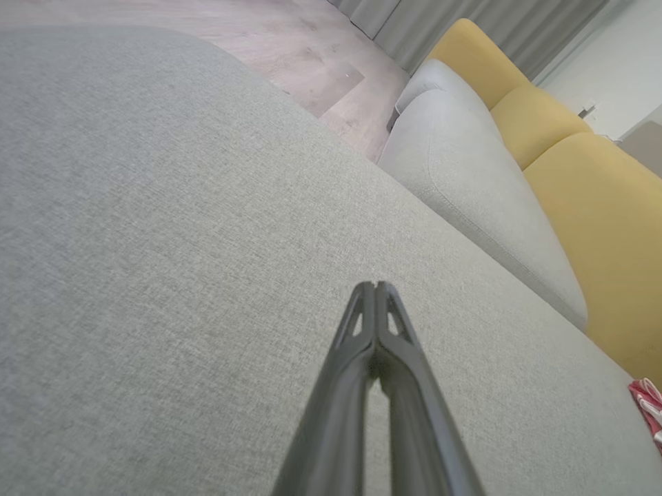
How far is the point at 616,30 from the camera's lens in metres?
2.296

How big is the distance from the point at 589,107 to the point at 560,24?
160.6cm

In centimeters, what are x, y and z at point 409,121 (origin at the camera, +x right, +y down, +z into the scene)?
(27.6, -44.3, 117.0)

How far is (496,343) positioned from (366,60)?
9.160 ft

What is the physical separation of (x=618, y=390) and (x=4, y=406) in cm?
60.2

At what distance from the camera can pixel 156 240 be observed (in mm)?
183

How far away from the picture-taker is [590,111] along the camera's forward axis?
1950mm

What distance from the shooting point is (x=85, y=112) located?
0.218 m

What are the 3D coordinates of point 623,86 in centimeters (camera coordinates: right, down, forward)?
(175.1, -98.4, 180.8)

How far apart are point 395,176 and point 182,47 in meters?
0.502

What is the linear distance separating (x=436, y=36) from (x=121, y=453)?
3996mm

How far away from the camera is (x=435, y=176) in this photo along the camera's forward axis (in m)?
0.676

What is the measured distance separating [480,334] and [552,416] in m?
0.096

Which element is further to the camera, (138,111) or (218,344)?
(138,111)

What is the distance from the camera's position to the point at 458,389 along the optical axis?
22.6 centimetres

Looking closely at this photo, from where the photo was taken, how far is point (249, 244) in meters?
0.213

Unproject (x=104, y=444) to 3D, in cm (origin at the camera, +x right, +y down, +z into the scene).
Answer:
(-8.1, 7.1, 12.5)

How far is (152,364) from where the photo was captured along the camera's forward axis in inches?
5.78

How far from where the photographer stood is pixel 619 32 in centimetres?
224.6

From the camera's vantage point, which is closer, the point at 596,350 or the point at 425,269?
the point at 425,269

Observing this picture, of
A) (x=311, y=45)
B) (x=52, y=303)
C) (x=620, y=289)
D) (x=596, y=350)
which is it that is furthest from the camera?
(x=311, y=45)

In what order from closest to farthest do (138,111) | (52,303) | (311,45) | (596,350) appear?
1. (52,303)
2. (138,111)
3. (596,350)
4. (311,45)
